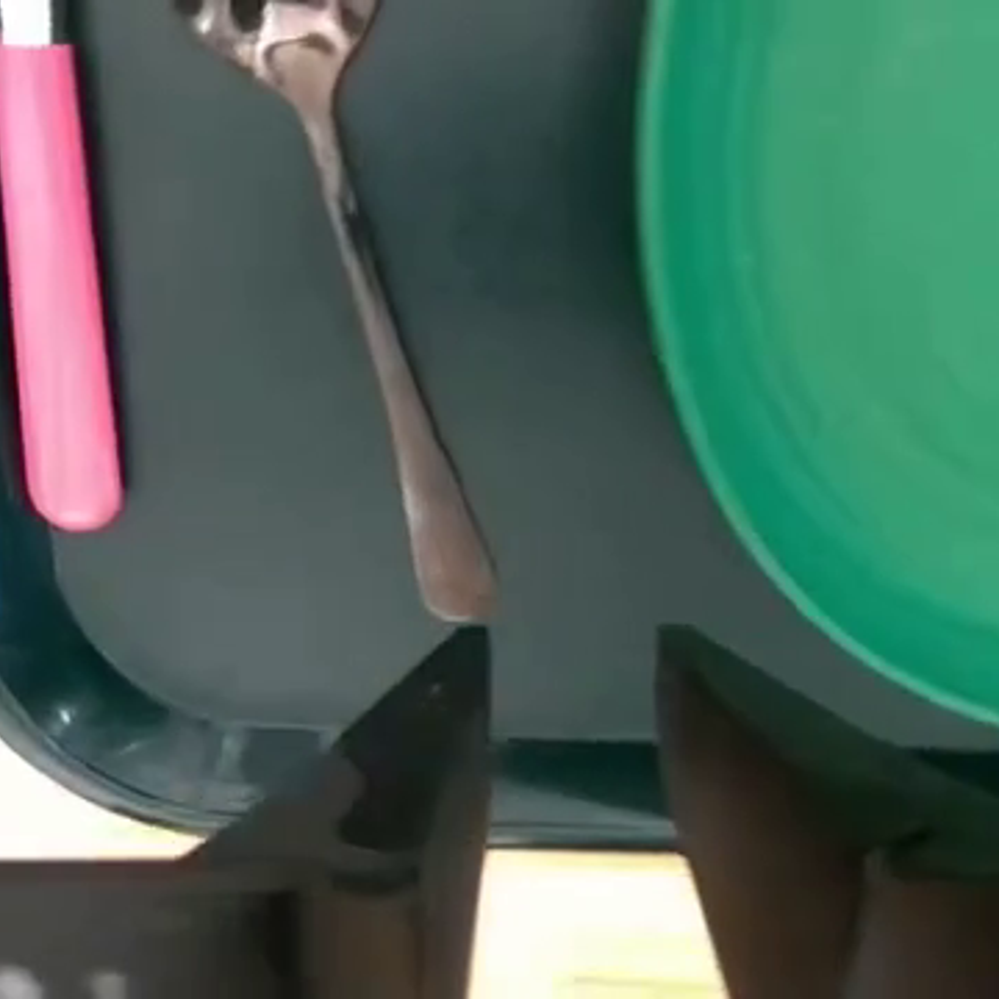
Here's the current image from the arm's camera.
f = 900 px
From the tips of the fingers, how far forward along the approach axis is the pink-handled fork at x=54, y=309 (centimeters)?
Looks like 8.6 cm.
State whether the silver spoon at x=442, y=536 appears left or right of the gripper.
Going by the photo, left.
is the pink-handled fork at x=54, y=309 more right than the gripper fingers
nope
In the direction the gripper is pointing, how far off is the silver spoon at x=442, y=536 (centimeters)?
Still 10.6 cm.
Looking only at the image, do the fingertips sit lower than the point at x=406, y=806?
Nope.
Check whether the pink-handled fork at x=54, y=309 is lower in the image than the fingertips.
Nope.
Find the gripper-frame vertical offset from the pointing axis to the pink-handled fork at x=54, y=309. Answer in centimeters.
Move the gripper 3.2 cm up.
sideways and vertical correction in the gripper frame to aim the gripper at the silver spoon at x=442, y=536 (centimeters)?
It's 2.3 cm left and 2.6 cm down in the gripper's frame.
